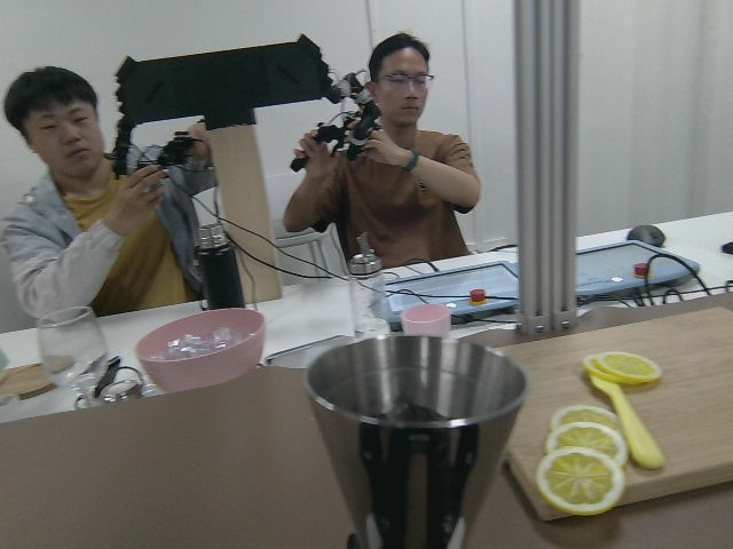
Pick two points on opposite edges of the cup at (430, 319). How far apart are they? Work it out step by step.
True span ≈ 7.5 cm
Opposite edges: (401, 318), (450, 321)
Apparent span = √((450 - 401)² + (321 - 318)²) = 49 px
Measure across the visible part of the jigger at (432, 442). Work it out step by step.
True span ≈ 4.7 cm
Opposite edges: (324, 442), (505, 442)
Apparent span = 505 - 324 = 181 px
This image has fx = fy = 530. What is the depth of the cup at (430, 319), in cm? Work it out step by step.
Depth = focal length × true span / apparent span = 530 × 7.5 / 49 = 81.1 cm
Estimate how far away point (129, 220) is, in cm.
113.7
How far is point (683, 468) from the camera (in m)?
0.381
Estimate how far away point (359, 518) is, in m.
0.142
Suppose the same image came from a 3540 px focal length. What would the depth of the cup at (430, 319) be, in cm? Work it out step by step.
Depth = focal length × true span / apparent span = 3540 × 7.5 / 49 = 541.8 cm
